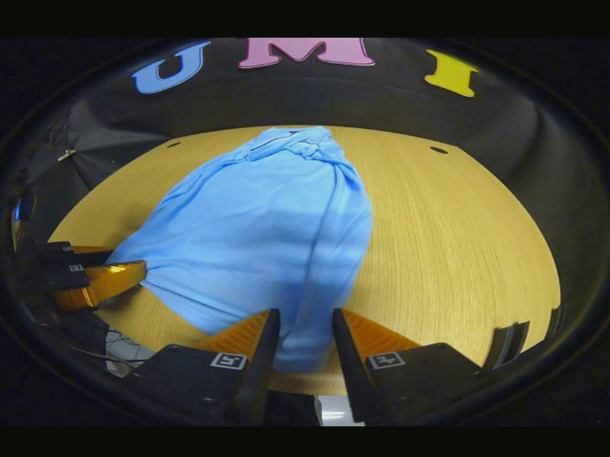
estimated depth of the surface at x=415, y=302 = 6 inches
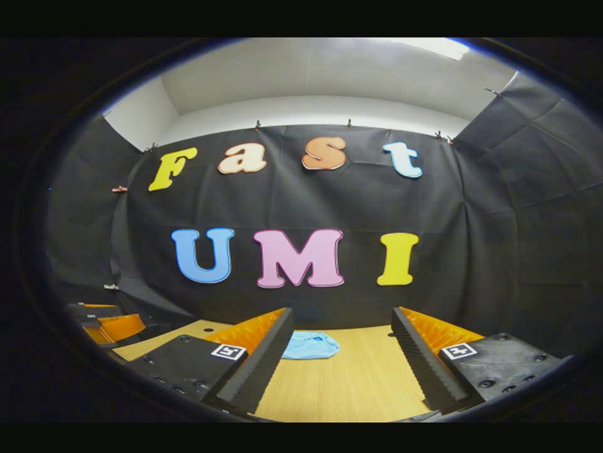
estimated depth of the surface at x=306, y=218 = 29 inches
